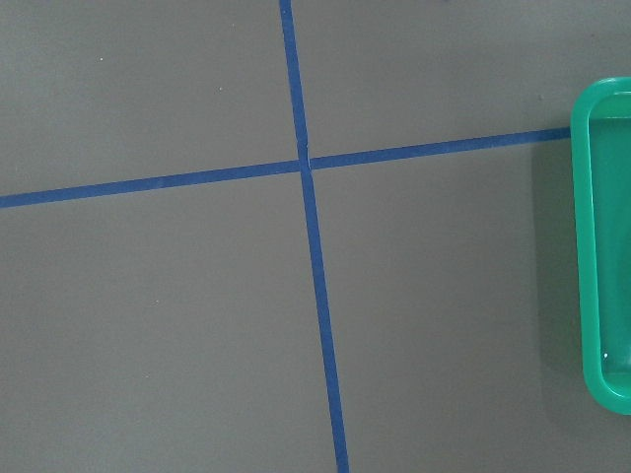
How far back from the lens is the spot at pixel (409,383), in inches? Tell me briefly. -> Estimated at 15.5 inches.
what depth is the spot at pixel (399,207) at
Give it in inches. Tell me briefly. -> 15.5 inches or so.
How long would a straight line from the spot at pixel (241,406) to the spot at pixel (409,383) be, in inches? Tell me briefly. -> Looks like 5.8 inches.
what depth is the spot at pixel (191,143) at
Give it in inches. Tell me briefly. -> The camera is 15.6 inches from the spot at pixel (191,143).
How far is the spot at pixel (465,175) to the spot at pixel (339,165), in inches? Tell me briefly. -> Around 4.3 inches.
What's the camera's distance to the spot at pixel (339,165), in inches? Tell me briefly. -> About 15.6 inches.
